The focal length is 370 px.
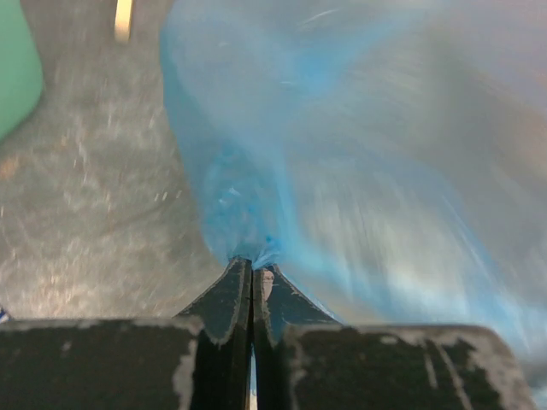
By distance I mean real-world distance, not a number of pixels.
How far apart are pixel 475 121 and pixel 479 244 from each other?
9.7 centimetres

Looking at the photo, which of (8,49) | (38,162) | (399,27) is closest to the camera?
(8,49)

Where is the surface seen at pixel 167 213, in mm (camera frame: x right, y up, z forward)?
(-104, -8, 354)

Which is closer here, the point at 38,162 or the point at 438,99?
the point at 438,99

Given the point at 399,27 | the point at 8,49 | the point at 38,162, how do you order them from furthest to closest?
1. the point at 38,162
2. the point at 399,27
3. the point at 8,49

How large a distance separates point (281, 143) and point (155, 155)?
0.140m

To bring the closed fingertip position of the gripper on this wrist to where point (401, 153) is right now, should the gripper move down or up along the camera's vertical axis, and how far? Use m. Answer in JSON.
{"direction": "up", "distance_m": 0.059}

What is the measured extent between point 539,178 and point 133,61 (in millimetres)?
372

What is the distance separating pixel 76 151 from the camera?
1.081 ft

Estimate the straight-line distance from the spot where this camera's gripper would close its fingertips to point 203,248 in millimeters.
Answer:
225

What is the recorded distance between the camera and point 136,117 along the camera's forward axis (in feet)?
1.156

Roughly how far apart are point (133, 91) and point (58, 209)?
0.132 meters

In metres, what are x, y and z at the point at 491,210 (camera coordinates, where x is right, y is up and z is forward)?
(0.171, -0.004, 0.296)

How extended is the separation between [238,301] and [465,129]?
0.903ft

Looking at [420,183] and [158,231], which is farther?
[158,231]

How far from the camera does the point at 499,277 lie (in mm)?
294

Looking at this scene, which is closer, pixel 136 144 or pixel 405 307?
pixel 405 307

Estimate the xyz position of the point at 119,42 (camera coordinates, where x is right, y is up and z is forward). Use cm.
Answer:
(-15.1, 15.9, 35.4)

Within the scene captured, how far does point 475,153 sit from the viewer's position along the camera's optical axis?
0.297 meters

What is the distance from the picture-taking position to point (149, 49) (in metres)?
0.364

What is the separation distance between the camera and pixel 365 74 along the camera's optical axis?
0.290 m

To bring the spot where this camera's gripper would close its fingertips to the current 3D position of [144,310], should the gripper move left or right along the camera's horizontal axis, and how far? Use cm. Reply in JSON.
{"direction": "left", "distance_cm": 11.1}

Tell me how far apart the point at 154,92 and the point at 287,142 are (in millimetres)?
162

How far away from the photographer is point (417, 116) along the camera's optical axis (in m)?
0.294

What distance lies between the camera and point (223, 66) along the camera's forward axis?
0.287 meters

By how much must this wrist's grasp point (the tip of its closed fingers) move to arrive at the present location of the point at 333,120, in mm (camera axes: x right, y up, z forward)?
(55, 85, 140)

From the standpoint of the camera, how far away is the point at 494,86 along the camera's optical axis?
0.296 metres
